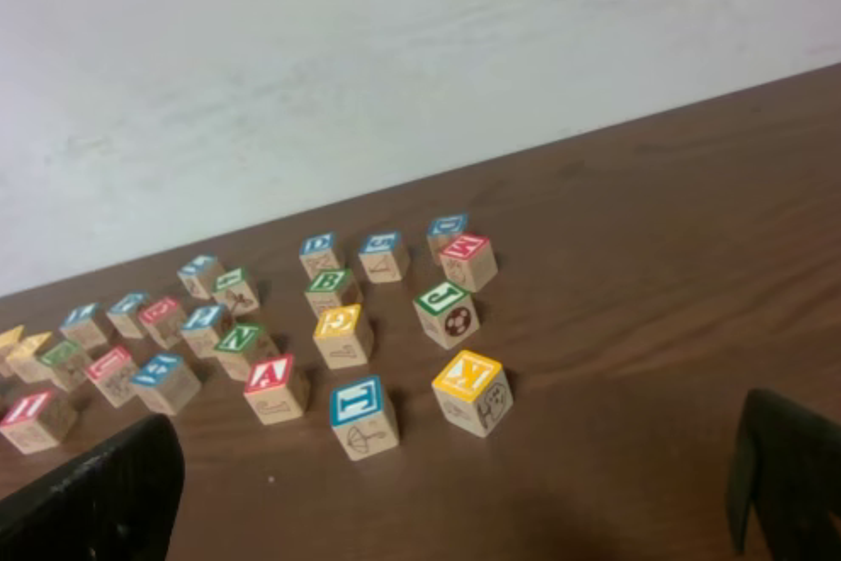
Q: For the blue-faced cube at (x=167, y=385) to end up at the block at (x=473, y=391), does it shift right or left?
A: Right
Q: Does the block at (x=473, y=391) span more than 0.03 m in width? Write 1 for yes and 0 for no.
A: 1
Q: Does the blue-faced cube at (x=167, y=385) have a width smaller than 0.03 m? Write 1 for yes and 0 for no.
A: 0
